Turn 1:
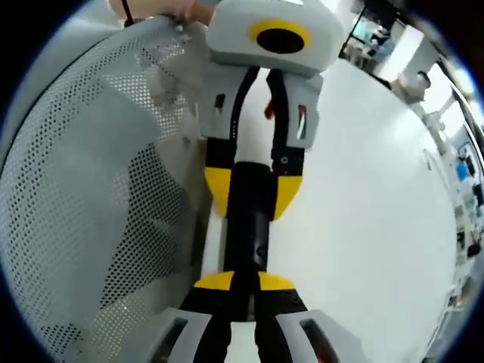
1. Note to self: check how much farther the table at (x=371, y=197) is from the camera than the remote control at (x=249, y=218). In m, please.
0.038
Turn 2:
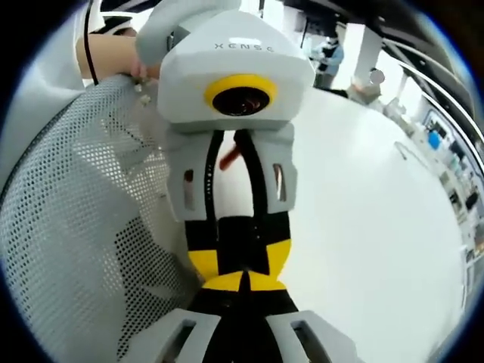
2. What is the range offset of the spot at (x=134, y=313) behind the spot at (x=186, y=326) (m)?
0.044
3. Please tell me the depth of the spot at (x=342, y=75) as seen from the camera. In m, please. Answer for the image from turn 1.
0.306
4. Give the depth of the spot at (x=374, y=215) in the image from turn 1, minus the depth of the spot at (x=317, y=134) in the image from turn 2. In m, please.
-0.126
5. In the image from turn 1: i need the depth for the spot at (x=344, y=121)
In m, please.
0.219
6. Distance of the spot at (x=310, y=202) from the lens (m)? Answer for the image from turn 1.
0.164
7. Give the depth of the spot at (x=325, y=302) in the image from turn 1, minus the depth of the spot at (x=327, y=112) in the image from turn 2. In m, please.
-0.257
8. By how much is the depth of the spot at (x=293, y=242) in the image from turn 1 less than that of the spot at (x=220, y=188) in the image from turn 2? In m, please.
0.039
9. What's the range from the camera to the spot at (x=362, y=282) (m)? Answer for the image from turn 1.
0.136
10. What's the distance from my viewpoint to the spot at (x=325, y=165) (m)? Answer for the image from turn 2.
0.234
